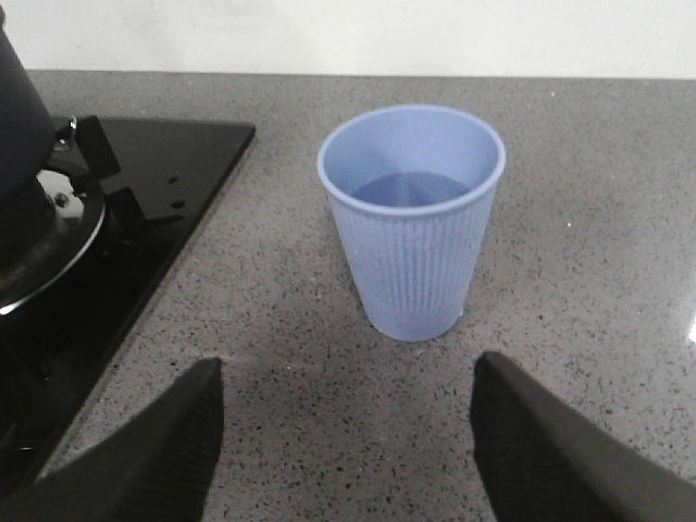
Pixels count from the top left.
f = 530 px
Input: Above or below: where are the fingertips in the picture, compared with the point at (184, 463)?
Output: above
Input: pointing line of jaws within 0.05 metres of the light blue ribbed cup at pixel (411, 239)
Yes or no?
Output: yes
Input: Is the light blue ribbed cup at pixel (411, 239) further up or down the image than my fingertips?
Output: up
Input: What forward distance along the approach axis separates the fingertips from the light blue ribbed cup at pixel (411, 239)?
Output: about 0.107 metres
